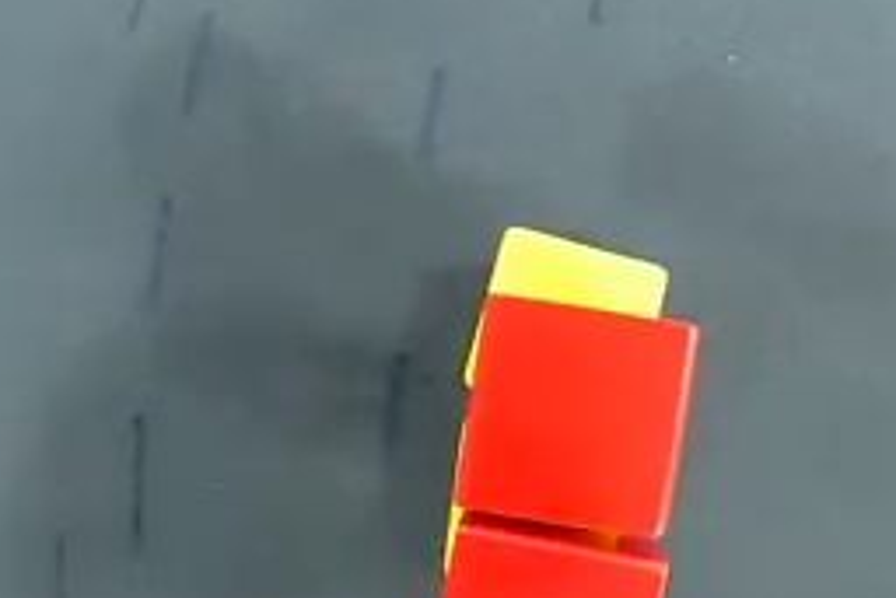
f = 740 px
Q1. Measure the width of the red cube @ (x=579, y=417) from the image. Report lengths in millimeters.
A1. 29 mm

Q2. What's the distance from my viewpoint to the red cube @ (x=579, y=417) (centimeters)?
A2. 9.9 cm

